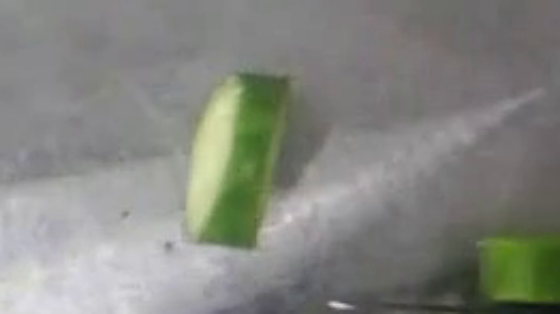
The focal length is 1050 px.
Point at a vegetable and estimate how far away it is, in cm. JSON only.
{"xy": [240, 133], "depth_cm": 14.2}
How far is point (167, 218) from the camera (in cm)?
15.3
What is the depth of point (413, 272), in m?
0.160
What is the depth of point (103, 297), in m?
0.150
